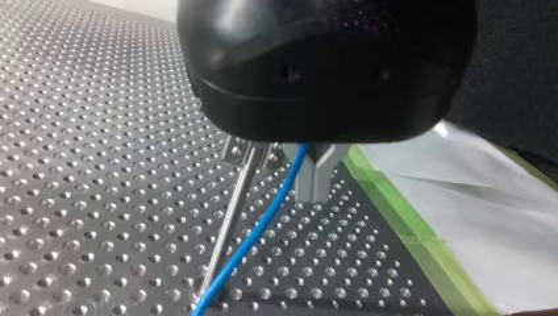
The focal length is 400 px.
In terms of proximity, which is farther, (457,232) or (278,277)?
(457,232)

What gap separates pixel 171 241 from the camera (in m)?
0.282

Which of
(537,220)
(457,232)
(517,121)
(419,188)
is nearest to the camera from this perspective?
(457,232)

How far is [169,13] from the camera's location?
2.543 feet

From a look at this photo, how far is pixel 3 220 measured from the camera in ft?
0.826

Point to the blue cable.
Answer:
(263, 223)

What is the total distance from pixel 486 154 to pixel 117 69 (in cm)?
62.7

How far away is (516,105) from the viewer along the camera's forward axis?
0.749m

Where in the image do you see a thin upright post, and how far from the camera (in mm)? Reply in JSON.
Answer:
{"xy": [229, 223], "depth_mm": 221}

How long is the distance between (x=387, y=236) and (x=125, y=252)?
231mm

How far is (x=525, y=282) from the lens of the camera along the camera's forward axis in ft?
1.274

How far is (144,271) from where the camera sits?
254mm

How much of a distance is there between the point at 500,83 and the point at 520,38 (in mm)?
83

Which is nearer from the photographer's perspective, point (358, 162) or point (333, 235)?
point (333, 235)

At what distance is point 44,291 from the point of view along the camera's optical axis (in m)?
0.221

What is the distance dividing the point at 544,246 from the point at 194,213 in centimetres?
41.4

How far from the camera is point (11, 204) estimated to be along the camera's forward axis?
10.42 inches

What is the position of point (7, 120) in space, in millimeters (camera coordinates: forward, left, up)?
(339, 234, 42)

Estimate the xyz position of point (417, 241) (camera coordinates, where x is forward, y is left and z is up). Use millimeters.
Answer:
(385, -129, -68)
